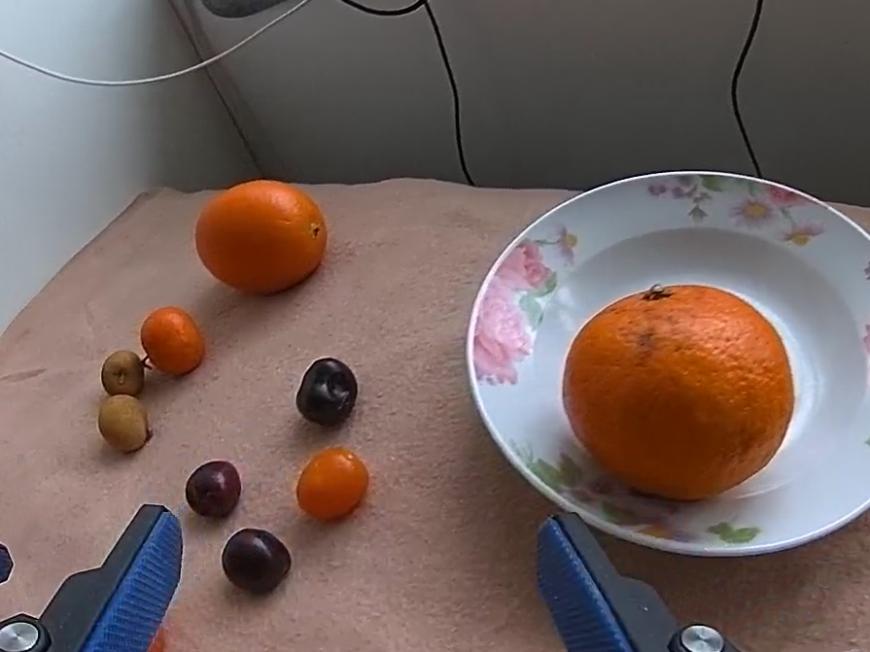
How wide should I open the fingers to get around the dark plum at (255, 558) in cm? Return JSON. -> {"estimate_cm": 2.5}
